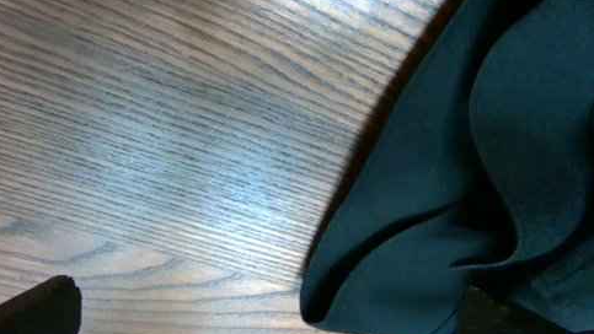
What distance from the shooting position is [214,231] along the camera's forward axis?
18.1cm

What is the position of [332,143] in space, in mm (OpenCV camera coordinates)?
(14, -10, 162)

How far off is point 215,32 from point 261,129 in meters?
0.040

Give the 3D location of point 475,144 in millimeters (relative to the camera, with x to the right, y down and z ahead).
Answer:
(70, -9, 162)

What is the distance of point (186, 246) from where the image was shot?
0.603 ft

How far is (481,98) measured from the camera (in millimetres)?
151

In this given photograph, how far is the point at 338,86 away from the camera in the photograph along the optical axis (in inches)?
5.87

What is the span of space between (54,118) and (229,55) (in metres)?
0.071

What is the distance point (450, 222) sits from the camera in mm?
187

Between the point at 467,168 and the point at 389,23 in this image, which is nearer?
the point at 389,23

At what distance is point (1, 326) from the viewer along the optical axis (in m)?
0.066

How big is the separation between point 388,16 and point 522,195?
92 millimetres

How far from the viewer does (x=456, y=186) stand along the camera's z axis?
0.572 ft

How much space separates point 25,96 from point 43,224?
6.1cm

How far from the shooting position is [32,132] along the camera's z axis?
0.146 m

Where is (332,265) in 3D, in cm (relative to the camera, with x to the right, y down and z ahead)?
(1.7, 4.8, 19.8)

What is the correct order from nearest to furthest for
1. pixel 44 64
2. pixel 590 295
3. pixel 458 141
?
pixel 44 64 → pixel 458 141 → pixel 590 295

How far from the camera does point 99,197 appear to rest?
6.49 inches

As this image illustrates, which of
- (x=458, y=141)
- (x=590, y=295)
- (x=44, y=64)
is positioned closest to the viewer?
(x=44, y=64)

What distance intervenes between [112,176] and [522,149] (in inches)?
6.46

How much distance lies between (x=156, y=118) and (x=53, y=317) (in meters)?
0.083

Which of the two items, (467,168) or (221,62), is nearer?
(221,62)
